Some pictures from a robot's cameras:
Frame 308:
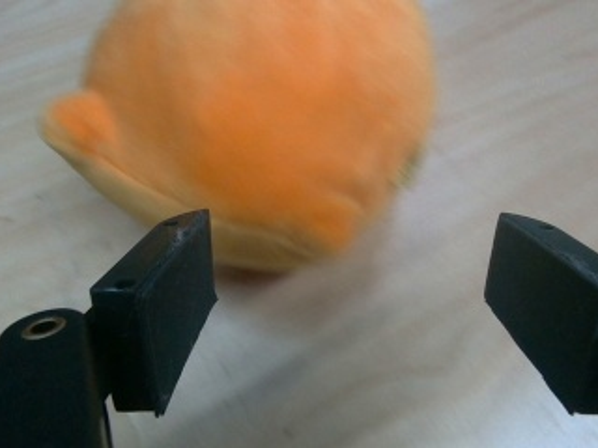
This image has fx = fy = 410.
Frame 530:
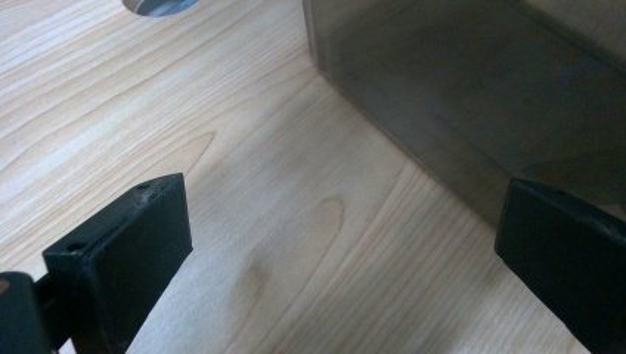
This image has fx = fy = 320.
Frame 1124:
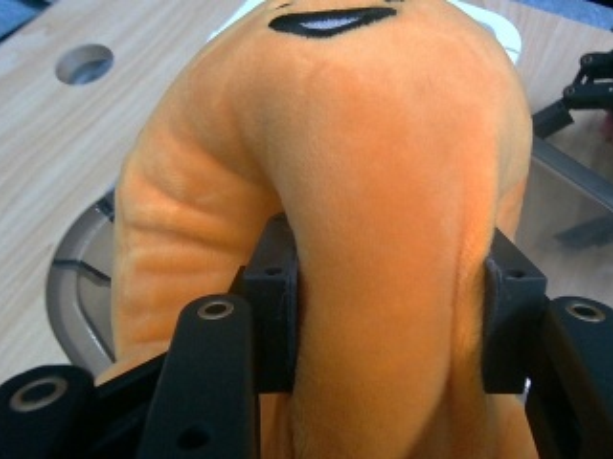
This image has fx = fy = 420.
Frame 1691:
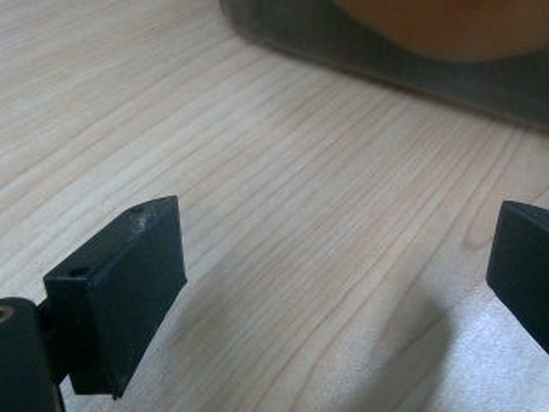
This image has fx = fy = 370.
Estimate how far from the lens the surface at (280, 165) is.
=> 5.2 in.
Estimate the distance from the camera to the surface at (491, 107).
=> 5.5 in.
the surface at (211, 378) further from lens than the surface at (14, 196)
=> No.
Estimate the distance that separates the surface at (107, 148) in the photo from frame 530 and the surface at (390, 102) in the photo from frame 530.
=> 5.1 in.
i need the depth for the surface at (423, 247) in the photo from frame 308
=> 7.4 in.
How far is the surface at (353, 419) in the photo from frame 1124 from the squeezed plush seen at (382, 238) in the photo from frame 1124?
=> 1.4 in.
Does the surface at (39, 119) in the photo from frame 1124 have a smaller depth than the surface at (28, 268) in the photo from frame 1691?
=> No.
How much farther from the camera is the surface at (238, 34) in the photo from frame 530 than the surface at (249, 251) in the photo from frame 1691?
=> 2.3 in.
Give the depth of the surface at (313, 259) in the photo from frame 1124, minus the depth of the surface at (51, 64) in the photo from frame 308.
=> -6.8 in.
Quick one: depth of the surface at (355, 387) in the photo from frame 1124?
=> 3.2 in.
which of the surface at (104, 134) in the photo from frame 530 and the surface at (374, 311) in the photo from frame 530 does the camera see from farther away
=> The surface at (104, 134) in the photo from frame 530.
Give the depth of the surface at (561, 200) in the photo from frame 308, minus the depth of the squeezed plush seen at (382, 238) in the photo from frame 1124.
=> 4.6 in.
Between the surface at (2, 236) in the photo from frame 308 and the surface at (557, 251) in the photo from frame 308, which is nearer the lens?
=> The surface at (557, 251) in the photo from frame 308.
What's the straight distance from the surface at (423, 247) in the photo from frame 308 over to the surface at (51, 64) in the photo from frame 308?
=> 9.8 in.
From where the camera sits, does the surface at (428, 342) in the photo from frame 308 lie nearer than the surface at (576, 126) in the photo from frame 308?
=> Yes.
